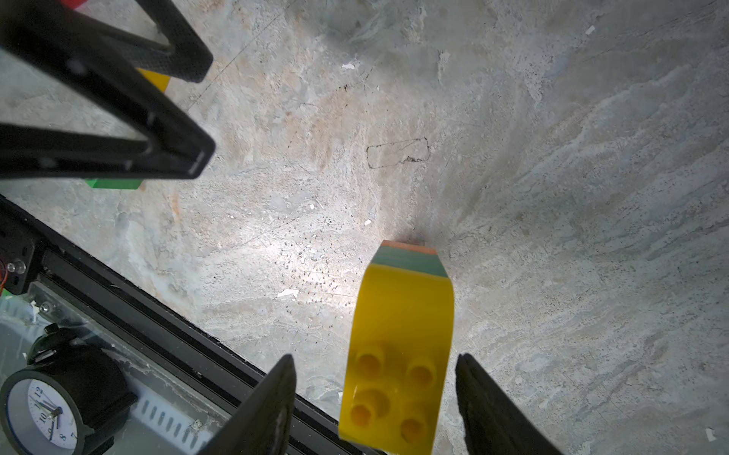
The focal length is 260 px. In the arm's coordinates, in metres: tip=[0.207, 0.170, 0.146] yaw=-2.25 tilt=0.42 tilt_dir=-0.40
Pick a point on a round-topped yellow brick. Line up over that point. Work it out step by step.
Round-topped yellow brick: at (400, 334)
Spot straight below the gripper: (372, 370)
Offset right in the picture ≈ 0.010 m
Offset up in the picture ≈ 0.017 m
Picture right, in the arm's axes = (cos(yaw), sin(yaw)) = (cos(-2.25), sin(-2.25)) = (-0.628, -0.778)
Picture up, in the arm's axes = (-sin(yaw), cos(yaw)) = (0.778, -0.628)
Move = offset right × picture right + offset up × picture up = 0.010 × (-0.628, -0.778) + 0.017 × (0.778, -0.628) = (0.007, -0.018) m
New position = tip + move = (0.207, 0.170) + (0.007, -0.018) = (0.214, 0.152) m
Distance to move = √(0.007² + (-0.018)²) = 0.019 m
Lined up already (within 0.02 m)? 0.019 < 0.02, so yes
